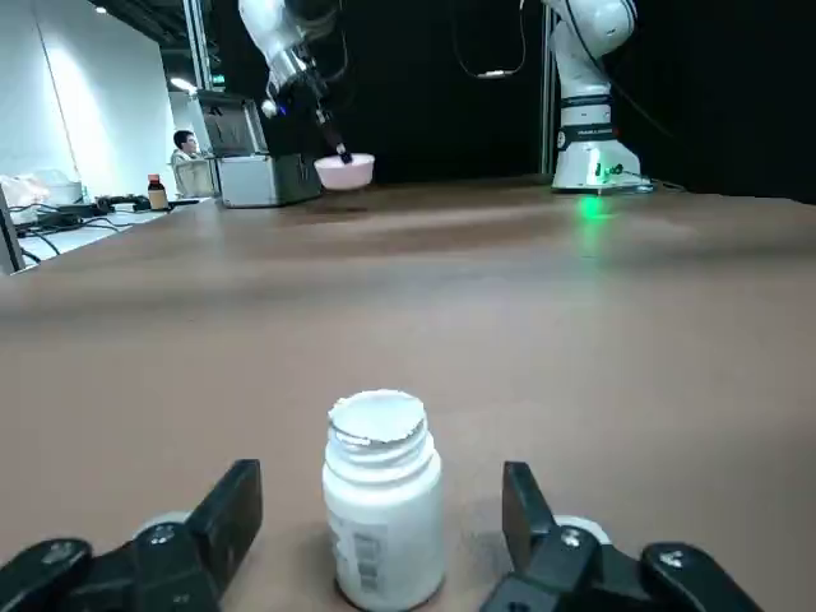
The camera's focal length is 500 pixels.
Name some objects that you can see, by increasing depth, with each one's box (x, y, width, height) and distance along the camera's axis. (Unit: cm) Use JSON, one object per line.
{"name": "white plastic bottle", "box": [323, 390, 122, 222], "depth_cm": 12.5}
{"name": "brown bottle", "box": [148, 175, 22, 35], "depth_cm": 133.4}

